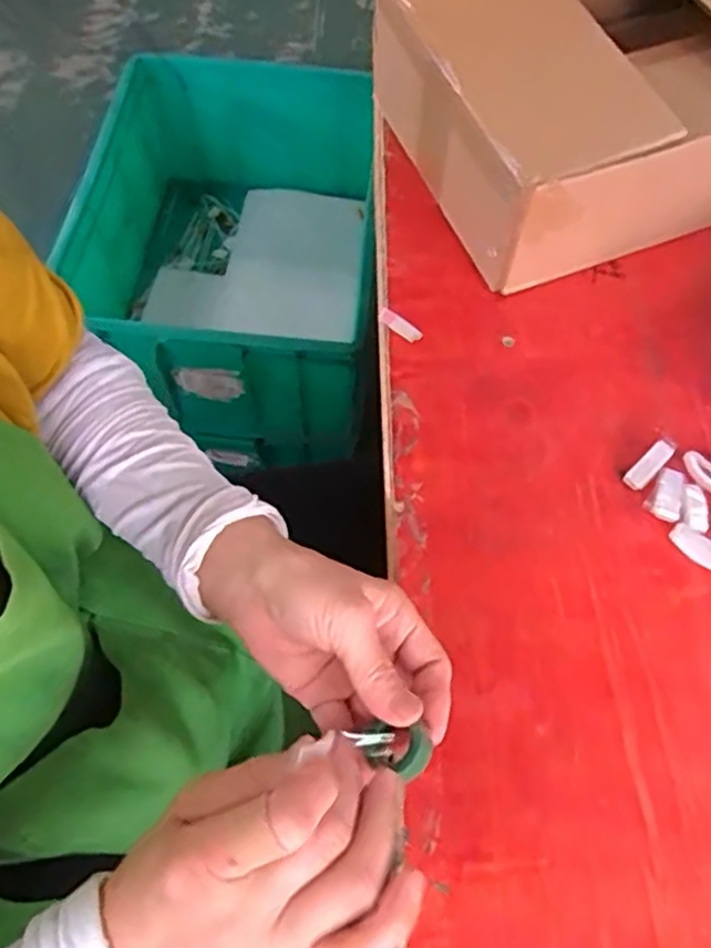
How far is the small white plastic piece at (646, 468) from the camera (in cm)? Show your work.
Endpoints: (672, 443), (628, 487)
Actual size: about 4.3 cm
Size in the image = sqrt((672 - 628)^2 + (487 - 443)^2) = 62 px
Focal length: about 720 px
Depth = focal length * actual size / size in the image = 720 * 4.3 / 62 = 49.9 cm
